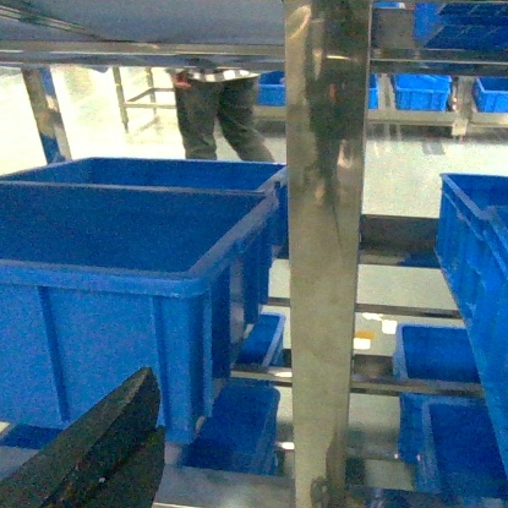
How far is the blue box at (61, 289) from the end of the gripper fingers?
14.7 in
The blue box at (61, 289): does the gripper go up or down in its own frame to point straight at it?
down
